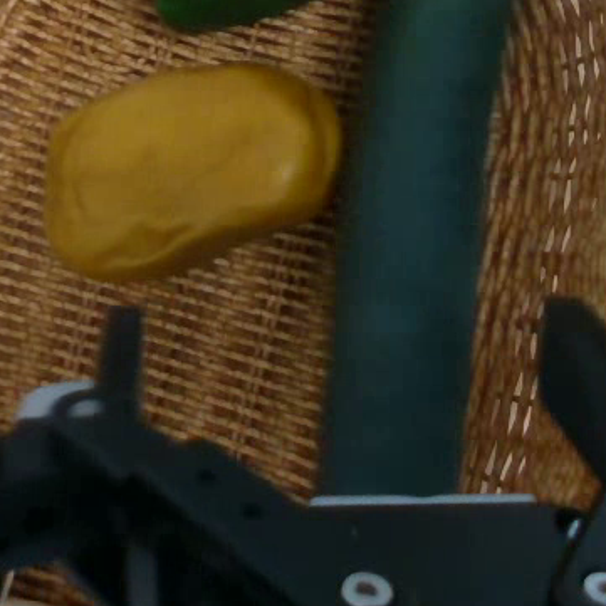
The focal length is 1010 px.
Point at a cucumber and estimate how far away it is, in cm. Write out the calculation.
Pixel: (415, 183)
Edge pixels: (348, 178), (482, 194)
Size in pixels = √((482 − 348)² + (194 − 178)²) = 135 px
Actual size ≈ 3.8 cm
Depth = focal length × actual size ÷ size in pixels = 1010 × 3.8 ÷ 135 = 28.4 cm
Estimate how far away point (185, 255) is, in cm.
29.3
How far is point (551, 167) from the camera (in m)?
0.298
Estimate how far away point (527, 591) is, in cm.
10.2
